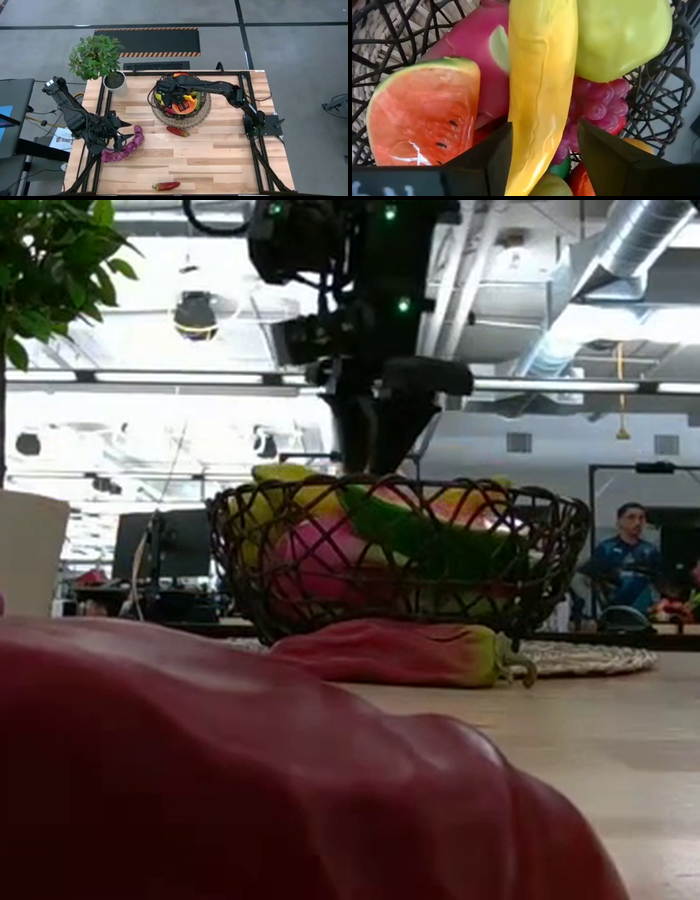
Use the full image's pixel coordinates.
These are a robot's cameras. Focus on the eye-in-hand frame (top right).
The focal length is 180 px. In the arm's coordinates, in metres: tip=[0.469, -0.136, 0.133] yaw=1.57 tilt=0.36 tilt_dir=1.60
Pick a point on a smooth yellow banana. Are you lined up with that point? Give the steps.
Smooth yellow banana: at (539, 93)
Going straight down, the gripper lands at: (544, 128)
Gap right in the image ≈ -0.004 m
Gap up in the image ≈ 0.024 m
Image right, in the arm's axes = (cos(yaw), sin(yaw)) = (cos(1.57), sin(1.57)) = (0.001, 1.000)
Image up, in the arm's axes = (-sin(yaw), cos(yaw)) = (-1.000, 0.001)
Move = gap right × image right + gap up × image up = -0.004 × (0.001, 1.000) + 0.024 × (-1.000, 0.001) = (-0.024, -0.004) m
Target = tip + move = (0.469, -0.136) + (-0.024, -0.004) = (0.445, -0.140) m
Distance to move = √((-0.024)² + (-0.004)²) = 0.024 m
Lined up (within 0.02 m)? 0.024 ≥ 0.02, so no
